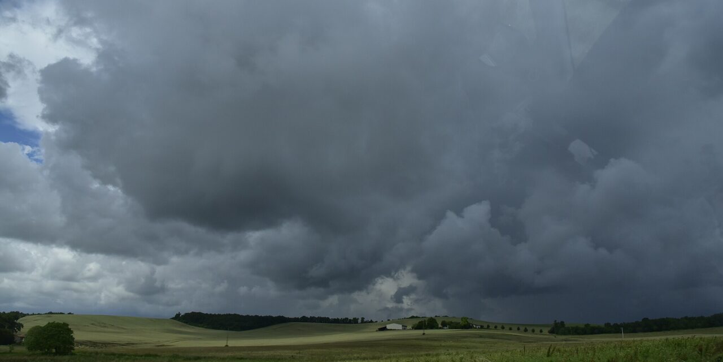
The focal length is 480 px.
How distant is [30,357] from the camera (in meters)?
69.2

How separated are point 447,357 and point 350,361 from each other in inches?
930

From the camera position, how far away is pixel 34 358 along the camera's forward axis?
2657 inches

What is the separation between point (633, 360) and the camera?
737 inches

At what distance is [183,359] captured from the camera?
73750mm

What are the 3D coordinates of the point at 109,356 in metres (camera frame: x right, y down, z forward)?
(-39.22, 27.34, 75.50)

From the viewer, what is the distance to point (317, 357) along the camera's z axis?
7156cm

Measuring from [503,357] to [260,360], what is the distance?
51.7 meters

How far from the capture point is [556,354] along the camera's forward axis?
22.2 meters

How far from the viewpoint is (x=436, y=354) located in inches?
1250

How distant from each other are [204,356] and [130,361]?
1302 cm

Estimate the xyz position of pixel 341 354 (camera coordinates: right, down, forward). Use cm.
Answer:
(-315, 2719, 7606)

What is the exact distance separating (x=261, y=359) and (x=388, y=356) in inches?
857

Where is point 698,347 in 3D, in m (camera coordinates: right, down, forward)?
(13.70, 6.73, 19.66)

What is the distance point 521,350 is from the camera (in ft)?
98.6

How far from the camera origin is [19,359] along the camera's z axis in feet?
211

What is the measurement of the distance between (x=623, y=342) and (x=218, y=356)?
64464mm
